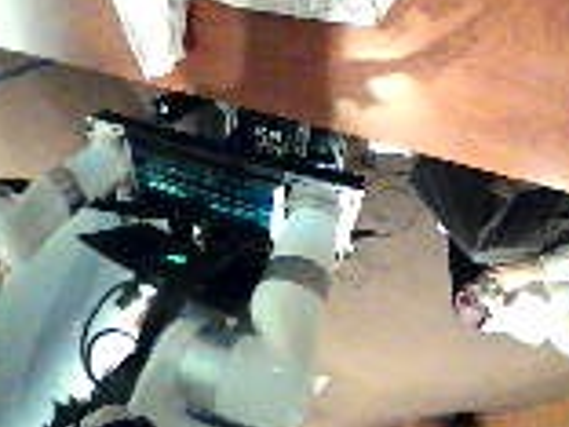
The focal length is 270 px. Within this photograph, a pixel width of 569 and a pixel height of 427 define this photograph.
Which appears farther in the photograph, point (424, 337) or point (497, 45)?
point (424, 337)

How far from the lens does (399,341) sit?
2.036 m

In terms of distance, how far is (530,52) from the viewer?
7.35 inches

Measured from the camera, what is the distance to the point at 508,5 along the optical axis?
0.166 m

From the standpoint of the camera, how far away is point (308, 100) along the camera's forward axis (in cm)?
30.7

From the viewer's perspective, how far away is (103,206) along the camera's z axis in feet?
1.931

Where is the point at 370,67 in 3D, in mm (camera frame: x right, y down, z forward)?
(92, -155, 259)

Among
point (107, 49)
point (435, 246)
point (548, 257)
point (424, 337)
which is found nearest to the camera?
point (107, 49)

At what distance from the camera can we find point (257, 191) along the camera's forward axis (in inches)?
19.45

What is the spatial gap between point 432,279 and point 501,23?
1.581 meters

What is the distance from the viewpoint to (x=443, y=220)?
0.714 m

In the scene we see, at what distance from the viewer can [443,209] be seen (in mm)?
691

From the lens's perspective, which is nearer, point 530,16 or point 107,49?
point 530,16

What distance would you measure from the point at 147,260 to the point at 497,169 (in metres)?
0.611

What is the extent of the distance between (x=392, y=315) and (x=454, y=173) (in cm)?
142.7

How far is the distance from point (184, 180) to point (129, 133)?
0.484 ft

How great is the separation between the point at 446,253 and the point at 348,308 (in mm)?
808

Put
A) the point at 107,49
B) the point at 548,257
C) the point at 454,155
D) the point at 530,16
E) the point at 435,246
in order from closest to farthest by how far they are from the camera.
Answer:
the point at 530,16
the point at 454,155
the point at 107,49
the point at 548,257
the point at 435,246

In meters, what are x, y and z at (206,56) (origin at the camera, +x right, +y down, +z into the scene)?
(-0.107, -0.193, 0.310)

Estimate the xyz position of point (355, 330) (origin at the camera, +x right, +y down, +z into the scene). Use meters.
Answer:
(0.510, 0.912, 2.069)

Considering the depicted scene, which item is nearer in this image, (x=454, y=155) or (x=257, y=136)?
(x=454, y=155)

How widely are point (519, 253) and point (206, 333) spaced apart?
0.697m

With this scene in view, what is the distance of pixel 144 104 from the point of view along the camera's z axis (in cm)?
127.6
